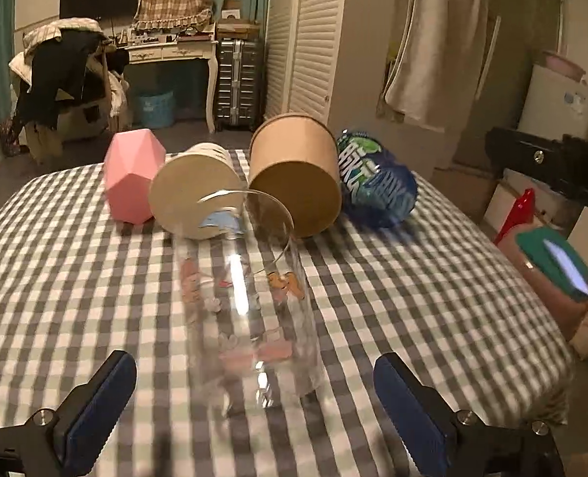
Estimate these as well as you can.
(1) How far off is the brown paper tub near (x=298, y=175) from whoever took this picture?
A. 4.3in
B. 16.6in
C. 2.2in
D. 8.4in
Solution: D
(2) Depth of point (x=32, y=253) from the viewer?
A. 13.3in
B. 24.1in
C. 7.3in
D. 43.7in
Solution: C
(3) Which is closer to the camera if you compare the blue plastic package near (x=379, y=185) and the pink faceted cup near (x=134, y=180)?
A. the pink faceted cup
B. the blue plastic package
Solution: A
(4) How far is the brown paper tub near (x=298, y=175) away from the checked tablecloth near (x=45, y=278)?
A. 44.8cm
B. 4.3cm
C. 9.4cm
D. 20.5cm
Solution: D
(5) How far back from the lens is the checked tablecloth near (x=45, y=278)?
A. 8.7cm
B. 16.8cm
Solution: B
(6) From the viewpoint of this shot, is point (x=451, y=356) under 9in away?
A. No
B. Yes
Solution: B
